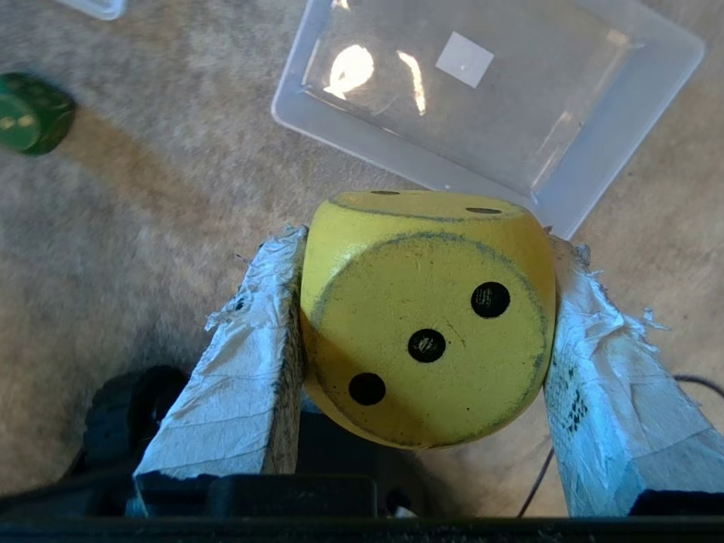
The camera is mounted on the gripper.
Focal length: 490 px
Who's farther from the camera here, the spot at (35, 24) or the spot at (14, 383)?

Farther: the spot at (14, 383)

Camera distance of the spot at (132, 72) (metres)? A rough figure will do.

Close to 0.41 m.

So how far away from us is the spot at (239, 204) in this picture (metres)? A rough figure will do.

I'd say 0.47 m.

